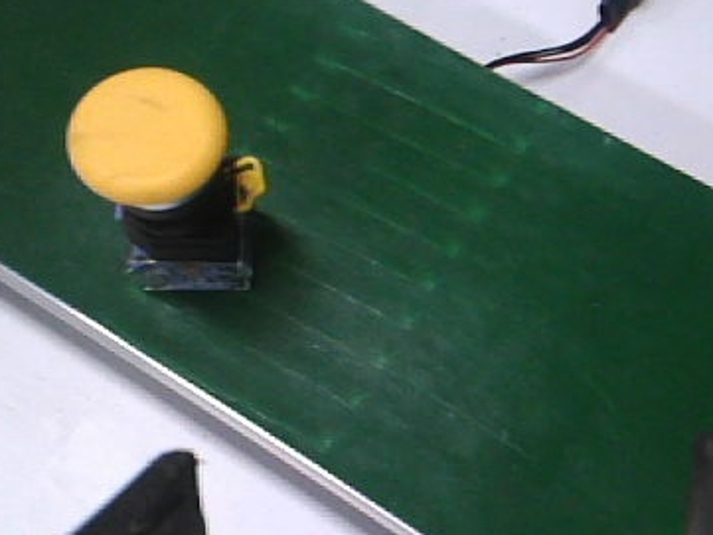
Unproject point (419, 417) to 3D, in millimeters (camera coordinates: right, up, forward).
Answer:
(19, -45, 289)

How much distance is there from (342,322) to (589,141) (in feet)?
0.339

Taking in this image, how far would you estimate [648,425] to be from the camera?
28.5 centimetres

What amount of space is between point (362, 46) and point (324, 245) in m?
0.076

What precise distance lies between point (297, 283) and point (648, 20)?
21.9 cm

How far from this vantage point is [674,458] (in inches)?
11.07

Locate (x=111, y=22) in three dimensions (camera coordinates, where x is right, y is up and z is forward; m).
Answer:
(-0.084, 0.085, 0.346)

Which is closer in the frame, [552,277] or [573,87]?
[552,277]

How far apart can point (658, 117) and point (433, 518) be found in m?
0.211

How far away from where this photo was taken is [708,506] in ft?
0.337

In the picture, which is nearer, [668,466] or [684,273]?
[668,466]

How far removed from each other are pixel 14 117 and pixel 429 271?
0.147 m

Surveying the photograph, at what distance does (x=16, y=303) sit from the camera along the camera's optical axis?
0.383 metres

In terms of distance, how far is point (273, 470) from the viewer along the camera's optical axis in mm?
355

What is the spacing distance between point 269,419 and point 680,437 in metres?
0.122

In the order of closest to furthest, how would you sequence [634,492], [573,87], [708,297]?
[634,492] < [708,297] < [573,87]

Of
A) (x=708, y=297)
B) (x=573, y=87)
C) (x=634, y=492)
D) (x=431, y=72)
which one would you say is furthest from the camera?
(x=573, y=87)

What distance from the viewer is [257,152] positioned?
32.5 centimetres

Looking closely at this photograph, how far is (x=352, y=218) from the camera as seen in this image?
31.5 cm

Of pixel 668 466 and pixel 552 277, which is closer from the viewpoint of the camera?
pixel 668 466

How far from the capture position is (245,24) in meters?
0.344

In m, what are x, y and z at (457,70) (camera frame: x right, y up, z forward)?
(0.035, 0.068, 0.333)

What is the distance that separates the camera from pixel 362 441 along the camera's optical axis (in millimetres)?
287
